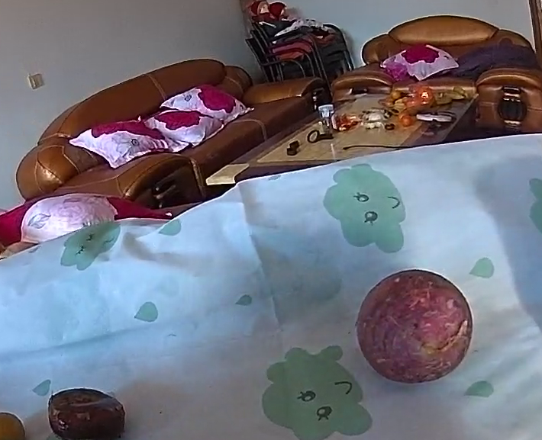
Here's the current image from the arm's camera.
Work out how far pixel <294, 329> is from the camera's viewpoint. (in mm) 253 millimetres
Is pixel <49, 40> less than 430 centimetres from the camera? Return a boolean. true
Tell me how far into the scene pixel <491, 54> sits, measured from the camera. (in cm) 304.1 centimetres
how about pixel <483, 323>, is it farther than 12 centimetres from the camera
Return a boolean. true
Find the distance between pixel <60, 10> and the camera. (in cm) 273.0 centimetres
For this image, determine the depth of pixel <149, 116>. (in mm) 2857 millimetres
